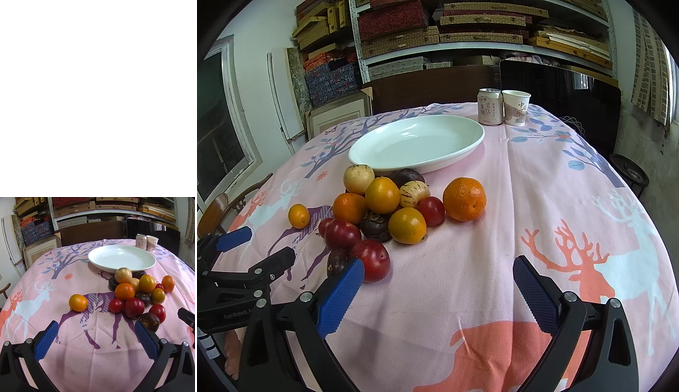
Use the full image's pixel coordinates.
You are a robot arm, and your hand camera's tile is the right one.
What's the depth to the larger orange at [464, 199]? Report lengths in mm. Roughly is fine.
181 mm
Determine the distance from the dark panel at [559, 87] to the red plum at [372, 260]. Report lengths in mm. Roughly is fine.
1286 mm
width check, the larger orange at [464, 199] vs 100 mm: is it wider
no
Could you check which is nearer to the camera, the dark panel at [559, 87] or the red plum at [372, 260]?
the red plum
